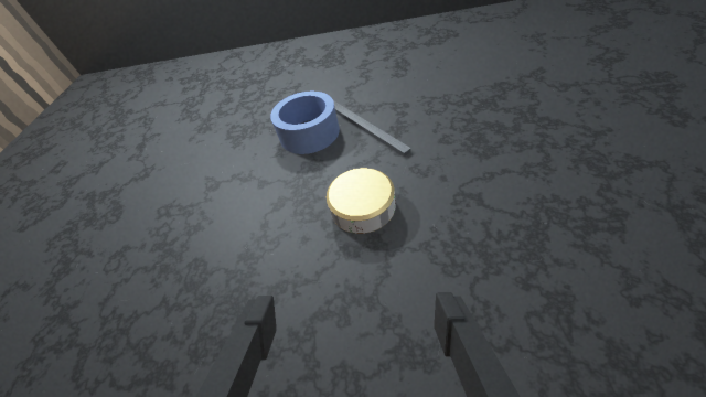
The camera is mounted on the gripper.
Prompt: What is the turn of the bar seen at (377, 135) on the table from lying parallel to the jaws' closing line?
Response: 52°

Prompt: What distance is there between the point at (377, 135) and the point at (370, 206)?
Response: 0.165 m

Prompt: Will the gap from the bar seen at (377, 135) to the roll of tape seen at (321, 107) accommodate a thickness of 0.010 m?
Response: Yes

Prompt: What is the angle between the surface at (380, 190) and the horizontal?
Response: 0°

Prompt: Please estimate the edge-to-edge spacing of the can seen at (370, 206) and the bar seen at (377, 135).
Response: 0.066 m

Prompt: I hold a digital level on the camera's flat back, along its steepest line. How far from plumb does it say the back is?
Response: 49°

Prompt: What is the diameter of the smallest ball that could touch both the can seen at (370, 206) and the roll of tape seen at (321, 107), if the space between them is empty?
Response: 0.098 m

